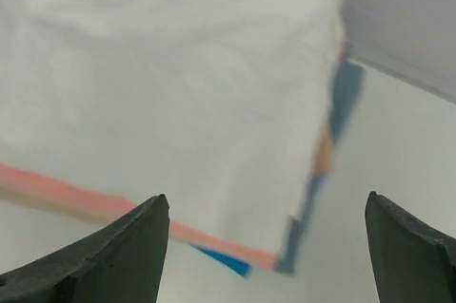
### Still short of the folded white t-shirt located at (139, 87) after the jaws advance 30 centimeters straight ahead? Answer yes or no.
no

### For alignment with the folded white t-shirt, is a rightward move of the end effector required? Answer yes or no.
no

